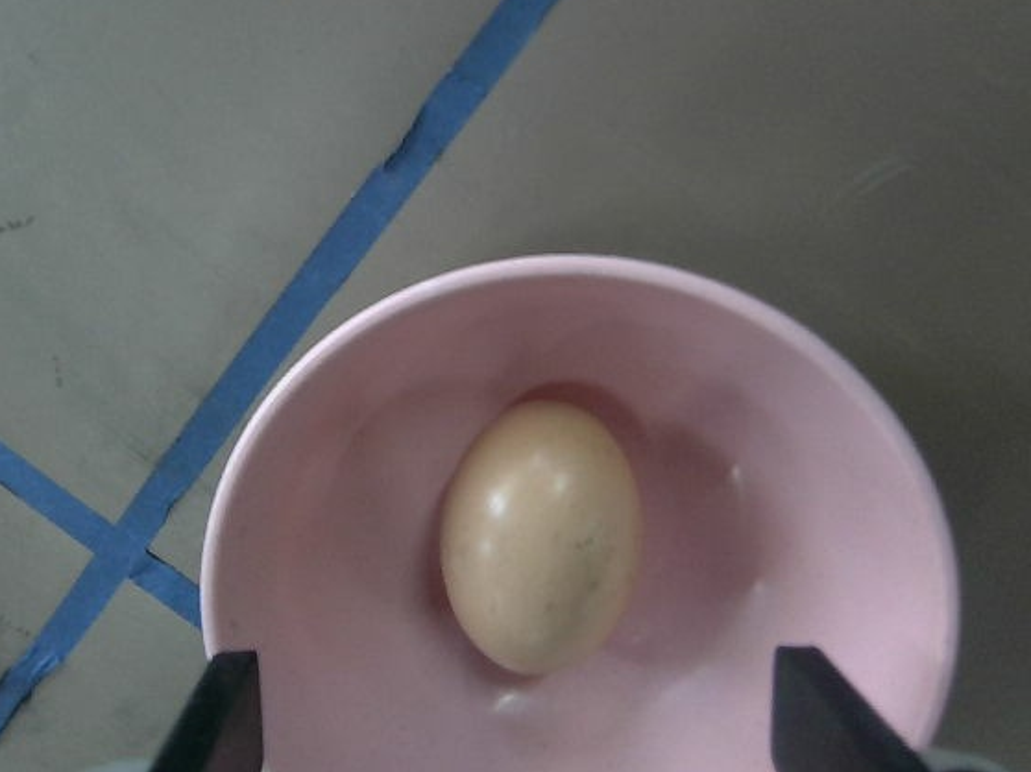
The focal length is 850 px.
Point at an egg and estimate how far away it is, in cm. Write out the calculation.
Position in the image: (540, 525)
Edge pixels: (540, 401), (540, 673)
Size in the image = 673 - 401 = 272 px
True size ≈ 6.1 cm
Depth = focal length × true size / size in the image = 850 × 6.1 / 272 = 19.1 cm
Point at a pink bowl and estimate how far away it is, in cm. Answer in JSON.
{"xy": [795, 521], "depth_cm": 17.6}
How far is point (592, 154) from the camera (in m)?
0.190
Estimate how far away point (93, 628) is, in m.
0.230
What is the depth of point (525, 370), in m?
0.187
